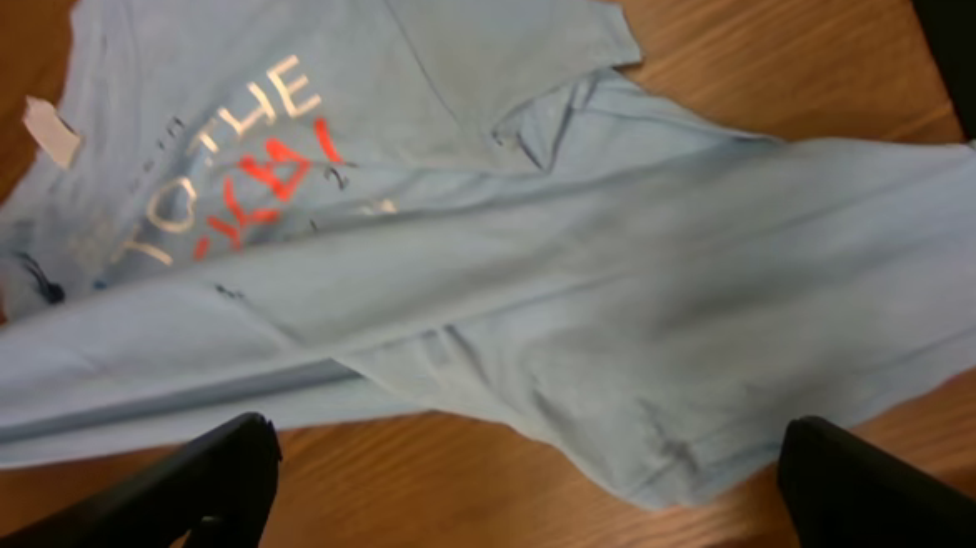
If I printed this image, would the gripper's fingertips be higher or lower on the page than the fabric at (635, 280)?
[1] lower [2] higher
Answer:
1
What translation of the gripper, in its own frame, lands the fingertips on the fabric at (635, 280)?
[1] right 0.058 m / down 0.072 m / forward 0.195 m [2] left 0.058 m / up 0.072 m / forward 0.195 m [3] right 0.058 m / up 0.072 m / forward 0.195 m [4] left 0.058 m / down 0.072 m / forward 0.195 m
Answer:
1
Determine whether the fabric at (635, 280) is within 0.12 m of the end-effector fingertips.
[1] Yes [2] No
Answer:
2
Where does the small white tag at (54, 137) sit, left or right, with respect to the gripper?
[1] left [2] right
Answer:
1
